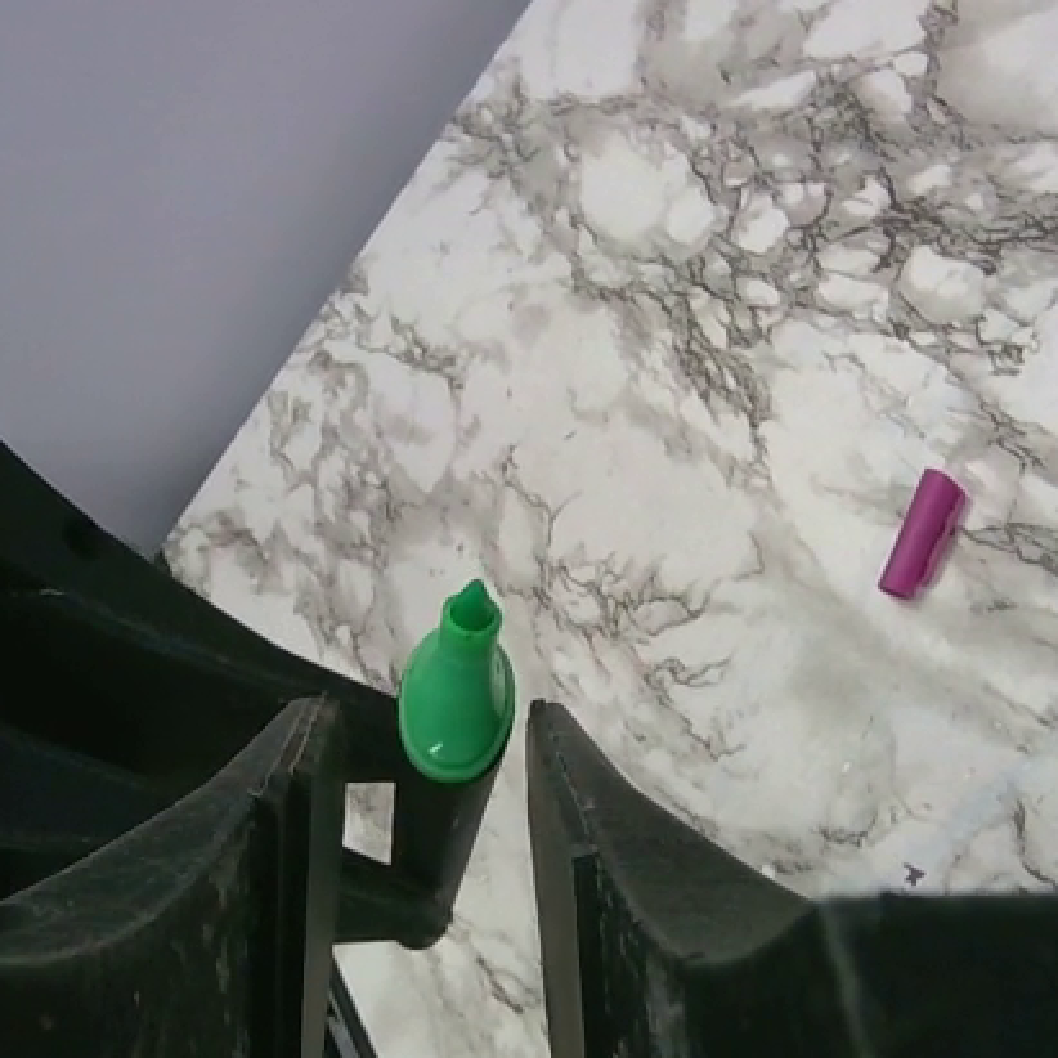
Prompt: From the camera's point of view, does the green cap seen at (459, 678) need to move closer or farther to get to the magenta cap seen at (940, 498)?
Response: Farther

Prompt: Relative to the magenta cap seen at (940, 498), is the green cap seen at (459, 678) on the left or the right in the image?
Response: Left

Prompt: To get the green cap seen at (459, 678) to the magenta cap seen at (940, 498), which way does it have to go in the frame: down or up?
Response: Up

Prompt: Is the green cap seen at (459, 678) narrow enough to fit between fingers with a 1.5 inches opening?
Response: Yes

